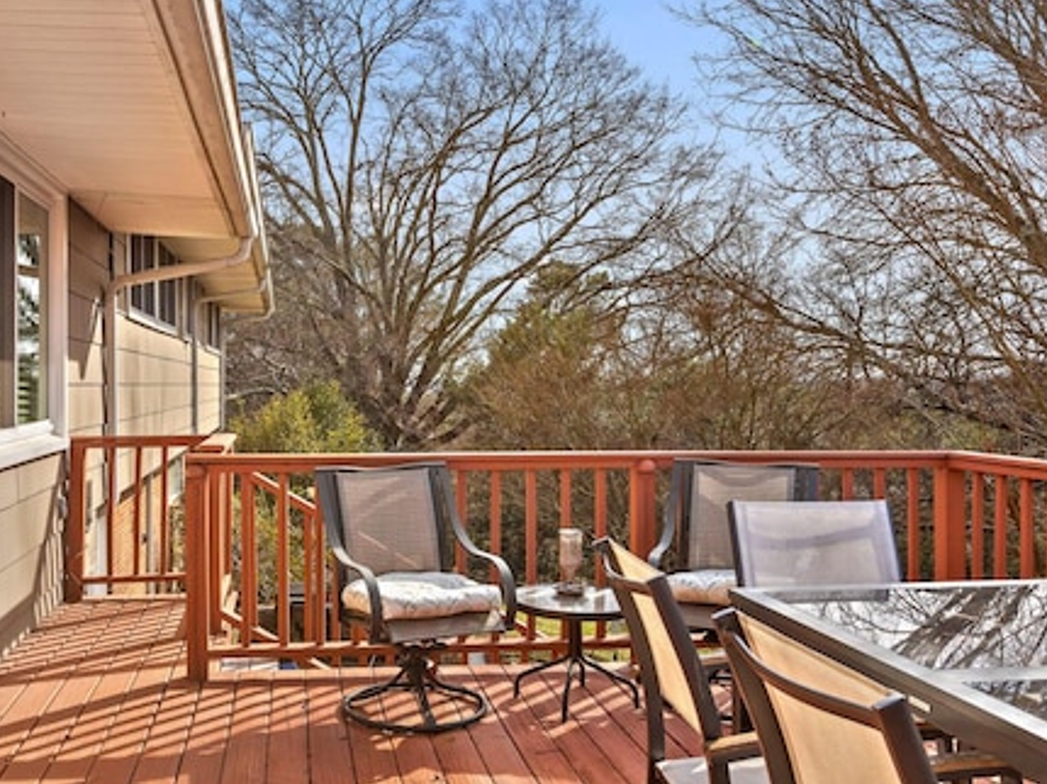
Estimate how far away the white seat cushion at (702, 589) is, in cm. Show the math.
Endpoints: (668, 583), (736, 583)
Physical size ≈ 26.2 cm
Apparent size = 736 - 668 = 68 px
Focal length ≈ 1020 px
Depth = focal length · physical size / apparent size = 1020 · 26.2 / 68 = 393.0 cm
